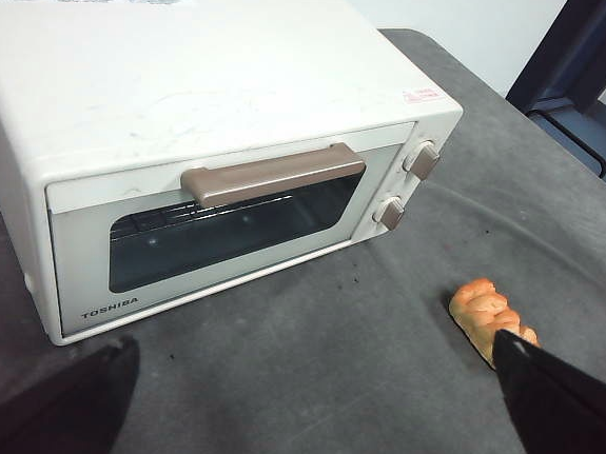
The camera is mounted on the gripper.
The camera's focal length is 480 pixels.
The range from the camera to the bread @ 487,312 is 496 mm.
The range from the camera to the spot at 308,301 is 495 mm.
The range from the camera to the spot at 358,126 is 362 mm.
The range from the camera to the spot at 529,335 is 500 mm.
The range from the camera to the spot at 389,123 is 382 mm.
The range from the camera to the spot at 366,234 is 530 mm.
